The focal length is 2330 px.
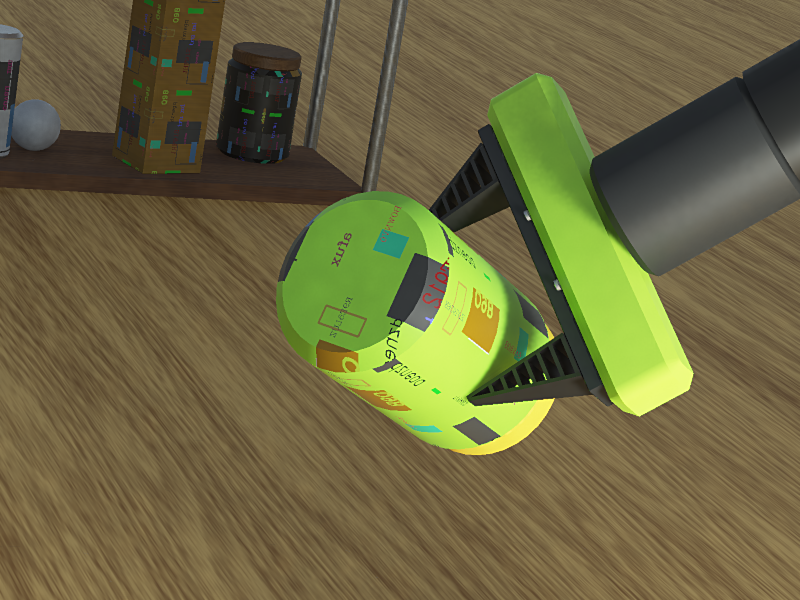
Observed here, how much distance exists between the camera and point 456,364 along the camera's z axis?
34.99 inches

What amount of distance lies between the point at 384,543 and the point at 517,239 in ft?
2.991

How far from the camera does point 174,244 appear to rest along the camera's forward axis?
229.1cm

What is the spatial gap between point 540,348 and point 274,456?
0.913m

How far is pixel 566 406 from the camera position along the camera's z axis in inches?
79.47

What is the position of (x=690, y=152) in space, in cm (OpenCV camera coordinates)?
(10.9, -5.5, 87.4)

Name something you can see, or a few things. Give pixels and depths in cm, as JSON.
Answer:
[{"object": "jar", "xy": [409, 320], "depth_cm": 86.1}]

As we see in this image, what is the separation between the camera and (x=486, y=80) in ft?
10.997

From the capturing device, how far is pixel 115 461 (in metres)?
1.724

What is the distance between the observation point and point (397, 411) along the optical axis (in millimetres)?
912

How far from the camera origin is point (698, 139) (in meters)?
0.874

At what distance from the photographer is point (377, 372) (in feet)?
2.856

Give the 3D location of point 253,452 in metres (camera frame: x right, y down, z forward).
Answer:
(-0.113, 0.117, 1.789)

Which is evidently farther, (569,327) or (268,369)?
(268,369)

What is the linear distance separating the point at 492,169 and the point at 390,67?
1581 mm

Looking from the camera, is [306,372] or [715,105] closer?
[715,105]

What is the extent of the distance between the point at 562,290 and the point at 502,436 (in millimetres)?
84

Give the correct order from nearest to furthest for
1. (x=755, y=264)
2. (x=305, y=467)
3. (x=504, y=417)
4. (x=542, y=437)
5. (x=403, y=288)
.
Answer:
(x=403, y=288) < (x=504, y=417) < (x=305, y=467) < (x=542, y=437) < (x=755, y=264)
